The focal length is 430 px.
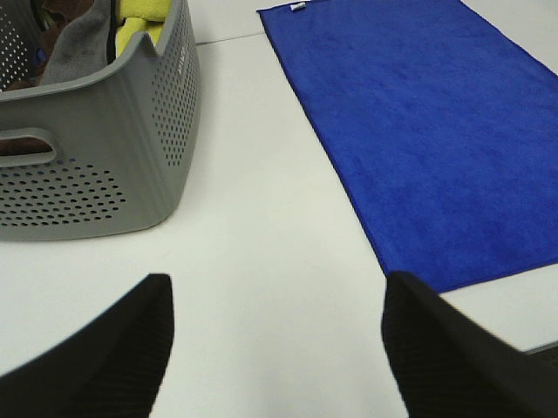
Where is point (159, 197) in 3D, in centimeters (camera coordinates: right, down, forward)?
(-11.7, 0.7, 42.9)

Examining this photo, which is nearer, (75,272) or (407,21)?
(75,272)

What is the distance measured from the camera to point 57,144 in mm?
343

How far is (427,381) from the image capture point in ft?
0.30

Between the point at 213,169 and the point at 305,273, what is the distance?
17.7cm

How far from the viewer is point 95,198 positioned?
40.1 centimetres

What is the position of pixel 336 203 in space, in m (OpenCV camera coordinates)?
(0.065, 0.015, 0.466)

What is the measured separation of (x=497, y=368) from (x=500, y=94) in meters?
0.57

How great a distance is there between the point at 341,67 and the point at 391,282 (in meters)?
0.55

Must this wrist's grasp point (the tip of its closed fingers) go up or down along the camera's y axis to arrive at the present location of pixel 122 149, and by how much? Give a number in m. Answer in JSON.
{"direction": "up", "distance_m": 0.066}

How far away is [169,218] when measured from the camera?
467mm

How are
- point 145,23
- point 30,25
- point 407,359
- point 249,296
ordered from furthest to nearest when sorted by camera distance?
point 30,25
point 145,23
point 249,296
point 407,359

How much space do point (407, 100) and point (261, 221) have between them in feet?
0.87

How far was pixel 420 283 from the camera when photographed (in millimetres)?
110

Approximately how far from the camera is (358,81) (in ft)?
1.98

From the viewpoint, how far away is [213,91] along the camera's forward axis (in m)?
0.61

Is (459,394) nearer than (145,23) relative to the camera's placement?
Yes

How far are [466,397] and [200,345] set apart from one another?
0.33m

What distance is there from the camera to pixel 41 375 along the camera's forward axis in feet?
0.23

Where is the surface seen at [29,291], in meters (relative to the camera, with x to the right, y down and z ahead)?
(-0.240, 0.098, 0.420)

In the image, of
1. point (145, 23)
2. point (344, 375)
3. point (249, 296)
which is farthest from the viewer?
point (145, 23)

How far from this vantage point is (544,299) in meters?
0.38

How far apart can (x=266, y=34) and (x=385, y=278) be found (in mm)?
468

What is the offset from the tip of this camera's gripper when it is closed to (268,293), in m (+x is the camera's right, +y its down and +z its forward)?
(-0.009, 0.064, 0.280)

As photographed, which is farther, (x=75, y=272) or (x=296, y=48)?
(x=296, y=48)

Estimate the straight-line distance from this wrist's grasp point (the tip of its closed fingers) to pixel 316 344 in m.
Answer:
0.27

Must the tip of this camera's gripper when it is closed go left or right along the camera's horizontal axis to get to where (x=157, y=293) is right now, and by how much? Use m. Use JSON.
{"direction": "left", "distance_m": 0.029}
